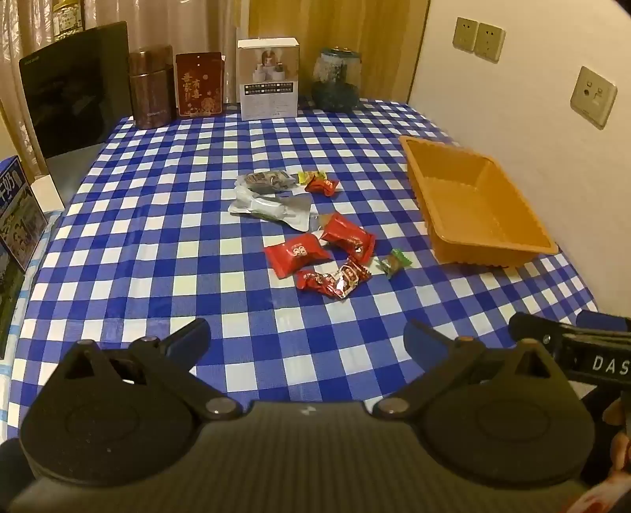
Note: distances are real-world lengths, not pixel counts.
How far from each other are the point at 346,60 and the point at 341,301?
57.7 centimetres

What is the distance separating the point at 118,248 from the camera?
0.33 meters

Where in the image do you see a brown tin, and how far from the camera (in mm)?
[152, 87], 520 mm

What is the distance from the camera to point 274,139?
56.7 centimetres

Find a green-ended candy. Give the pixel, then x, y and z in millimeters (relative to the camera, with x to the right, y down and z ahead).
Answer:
(394, 263), at (105, 16, 340)

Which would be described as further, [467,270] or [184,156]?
[184,156]

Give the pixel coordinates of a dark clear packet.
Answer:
[266,182]

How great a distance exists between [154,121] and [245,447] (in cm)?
71.4

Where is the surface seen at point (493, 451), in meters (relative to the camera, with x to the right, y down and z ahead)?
(0.037, 0.040, 0.039)

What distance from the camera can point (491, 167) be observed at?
0.47 meters

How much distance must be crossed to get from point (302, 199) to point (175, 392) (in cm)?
35.1

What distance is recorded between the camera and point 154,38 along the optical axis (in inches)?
42.01

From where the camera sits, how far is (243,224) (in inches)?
15.31

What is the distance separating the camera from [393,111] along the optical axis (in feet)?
2.48

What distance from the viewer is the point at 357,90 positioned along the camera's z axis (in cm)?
67.4

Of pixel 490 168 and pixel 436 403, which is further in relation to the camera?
pixel 490 168

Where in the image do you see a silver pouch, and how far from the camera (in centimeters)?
[272, 207], 38.9 centimeters

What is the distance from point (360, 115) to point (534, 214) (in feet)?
1.64

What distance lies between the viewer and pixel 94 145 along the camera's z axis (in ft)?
2.37

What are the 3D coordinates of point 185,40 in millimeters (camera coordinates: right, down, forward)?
(-626, -1073, 1139)

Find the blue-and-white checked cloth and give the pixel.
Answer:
(197, 166)

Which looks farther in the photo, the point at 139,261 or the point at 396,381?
the point at 139,261

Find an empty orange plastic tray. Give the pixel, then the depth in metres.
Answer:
[521, 205], 0.388 metres
